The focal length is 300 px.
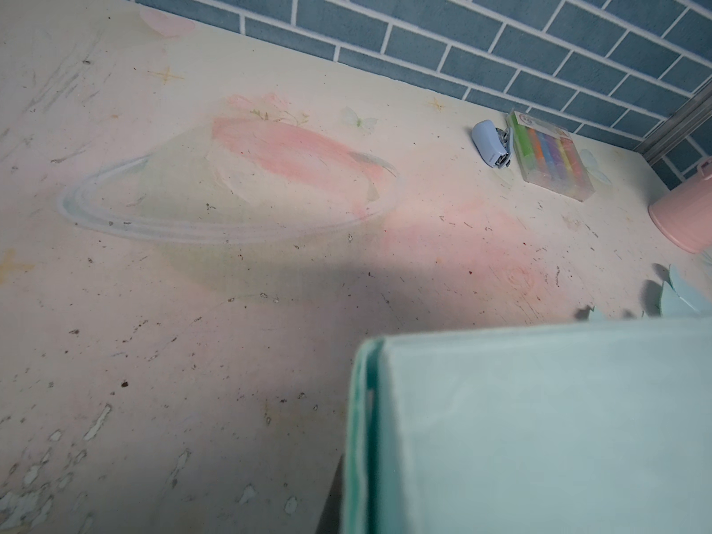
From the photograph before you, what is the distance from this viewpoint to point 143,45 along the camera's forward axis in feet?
1.091

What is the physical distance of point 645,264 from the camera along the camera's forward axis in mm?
383

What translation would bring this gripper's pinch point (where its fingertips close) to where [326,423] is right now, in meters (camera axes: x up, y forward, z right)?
(-0.032, 0.088, -0.019)

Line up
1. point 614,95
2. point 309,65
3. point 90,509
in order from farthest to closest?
point 614,95, point 309,65, point 90,509

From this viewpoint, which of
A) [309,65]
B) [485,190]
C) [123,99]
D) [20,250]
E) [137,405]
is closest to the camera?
[137,405]

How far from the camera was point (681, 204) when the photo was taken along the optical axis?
0.427 metres

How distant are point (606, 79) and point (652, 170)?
0.628 ft

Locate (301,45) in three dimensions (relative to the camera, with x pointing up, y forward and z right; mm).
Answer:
(288, 447, -76)

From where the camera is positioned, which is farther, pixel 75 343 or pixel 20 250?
pixel 20 250

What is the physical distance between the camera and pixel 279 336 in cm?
20.0

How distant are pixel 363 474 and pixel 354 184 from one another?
24.8cm

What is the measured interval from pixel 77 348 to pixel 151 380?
0.141ft

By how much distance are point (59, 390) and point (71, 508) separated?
55 mm

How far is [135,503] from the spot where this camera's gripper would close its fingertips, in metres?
0.126

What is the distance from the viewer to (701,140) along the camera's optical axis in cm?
56.4

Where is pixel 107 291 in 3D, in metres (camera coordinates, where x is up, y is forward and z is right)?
(-0.015, 0.187, -0.153)

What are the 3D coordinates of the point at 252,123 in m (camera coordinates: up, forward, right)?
(0.132, 0.313, -0.103)

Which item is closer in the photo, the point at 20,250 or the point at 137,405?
the point at 137,405

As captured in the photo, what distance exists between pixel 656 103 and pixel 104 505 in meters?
0.877

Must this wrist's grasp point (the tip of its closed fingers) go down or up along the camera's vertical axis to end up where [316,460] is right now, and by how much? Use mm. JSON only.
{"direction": "down", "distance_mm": 46}

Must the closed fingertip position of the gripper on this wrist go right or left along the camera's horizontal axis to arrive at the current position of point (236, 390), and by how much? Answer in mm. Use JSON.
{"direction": "left", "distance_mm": 72}

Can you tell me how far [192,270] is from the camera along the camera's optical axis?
21.0 cm

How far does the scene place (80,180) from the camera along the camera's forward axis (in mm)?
225

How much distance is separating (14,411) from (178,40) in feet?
1.198

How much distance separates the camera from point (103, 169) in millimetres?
236

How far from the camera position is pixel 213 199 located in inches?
9.77
